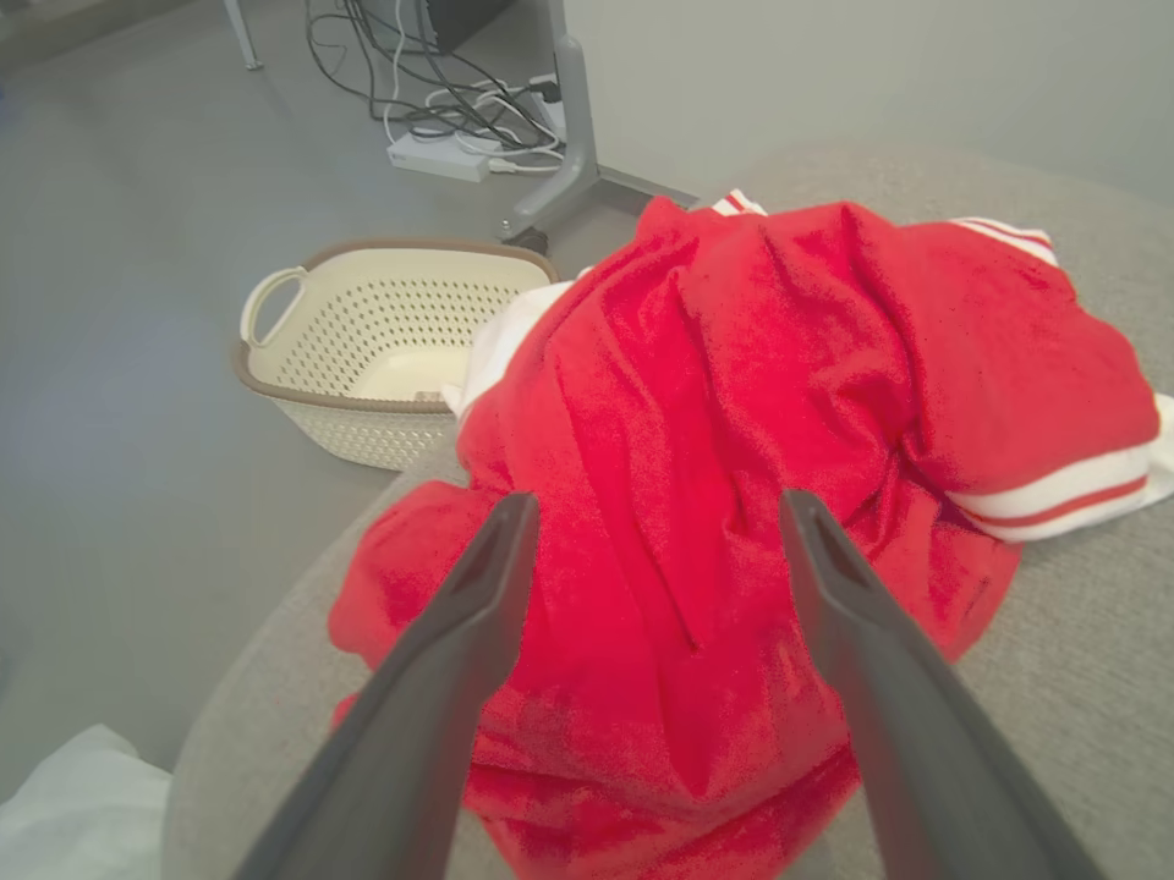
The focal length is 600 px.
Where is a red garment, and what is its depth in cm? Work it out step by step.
Location: (830, 352)
Edges: (478, 813), (972, 230)
Apparent size = sqrt((972 - 478)^2 + (813 - 230)^2) = 764 px
Real size ≈ 22.3 cm
Distance from the camera = focal length * real size / apparent size = 600 * 22.3 / 764 = 17.5 cm
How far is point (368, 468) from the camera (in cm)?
64.9
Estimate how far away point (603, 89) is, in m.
0.787
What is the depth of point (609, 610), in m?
0.149
